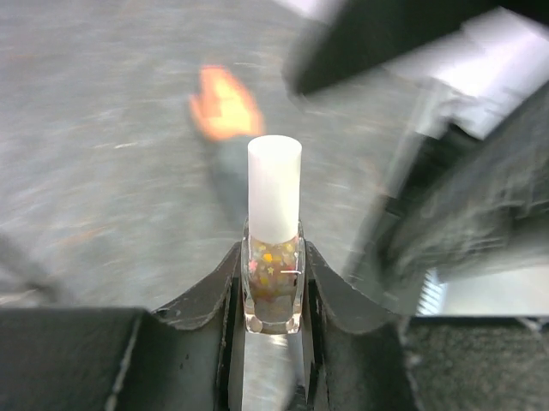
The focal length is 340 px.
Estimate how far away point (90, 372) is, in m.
0.031
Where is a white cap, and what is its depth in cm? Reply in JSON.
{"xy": [273, 154], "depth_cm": 9.4}
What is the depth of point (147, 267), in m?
0.396
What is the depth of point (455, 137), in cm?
46.6
